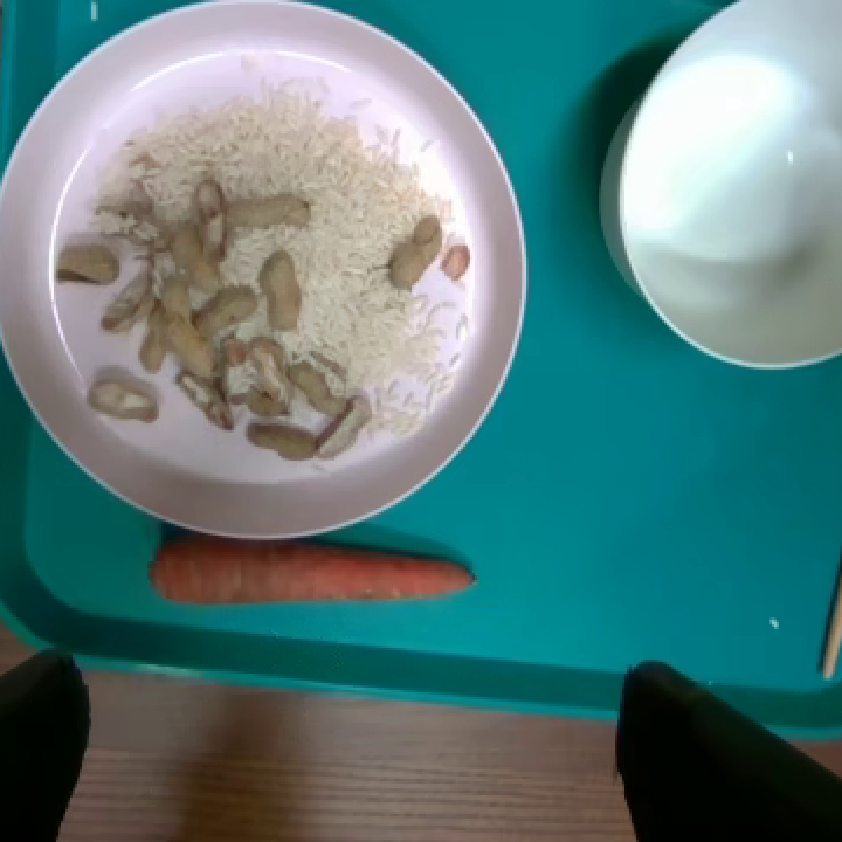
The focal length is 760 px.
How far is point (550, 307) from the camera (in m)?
0.298
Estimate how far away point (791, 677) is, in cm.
35.2
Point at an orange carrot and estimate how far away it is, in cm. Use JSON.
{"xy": [209, 571], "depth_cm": 28.7}
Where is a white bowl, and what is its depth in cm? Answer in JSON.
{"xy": [803, 125], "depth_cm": 27.6}
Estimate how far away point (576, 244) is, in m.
0.292
